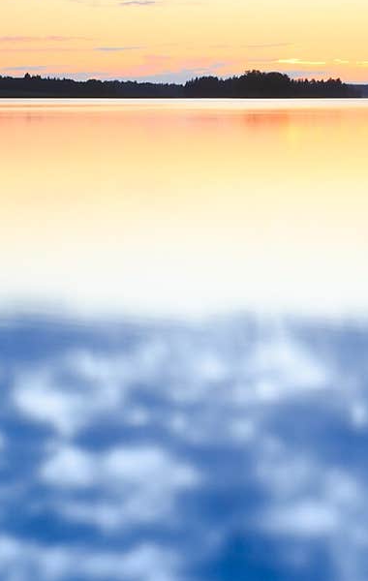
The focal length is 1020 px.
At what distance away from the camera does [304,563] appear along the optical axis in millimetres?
6089

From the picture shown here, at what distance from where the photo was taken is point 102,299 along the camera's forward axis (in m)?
14.8

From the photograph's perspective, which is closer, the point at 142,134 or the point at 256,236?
the point at 256,236

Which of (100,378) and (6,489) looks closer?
(6,489)

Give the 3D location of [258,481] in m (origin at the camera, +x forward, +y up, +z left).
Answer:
(7.40, -1.41, -0.54)

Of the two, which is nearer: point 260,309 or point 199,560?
point 199,560

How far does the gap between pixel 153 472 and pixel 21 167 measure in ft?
107

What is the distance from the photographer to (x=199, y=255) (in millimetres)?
18658

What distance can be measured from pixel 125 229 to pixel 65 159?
21.7 m

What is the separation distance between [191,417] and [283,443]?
112 cm

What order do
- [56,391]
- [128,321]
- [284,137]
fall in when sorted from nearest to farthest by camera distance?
[56,391] < [128,321] < [284,137]

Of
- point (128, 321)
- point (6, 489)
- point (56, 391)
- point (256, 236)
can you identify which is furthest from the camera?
point (256, 236)

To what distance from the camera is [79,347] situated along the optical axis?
1190cm

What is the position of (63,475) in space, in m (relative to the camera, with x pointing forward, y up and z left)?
(7.54, -1.37, 0.89)

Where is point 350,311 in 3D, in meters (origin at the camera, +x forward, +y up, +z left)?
(13.81, -0.28, -2.26)

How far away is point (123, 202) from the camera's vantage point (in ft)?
89.8

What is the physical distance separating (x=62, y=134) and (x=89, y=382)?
56940 millimetres

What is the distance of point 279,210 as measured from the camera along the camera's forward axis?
2575cm

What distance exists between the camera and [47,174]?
35799mm

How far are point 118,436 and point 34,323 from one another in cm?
491

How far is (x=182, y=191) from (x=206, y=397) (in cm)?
2079

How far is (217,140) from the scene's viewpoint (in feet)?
188

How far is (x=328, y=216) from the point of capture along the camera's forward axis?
24523 mm
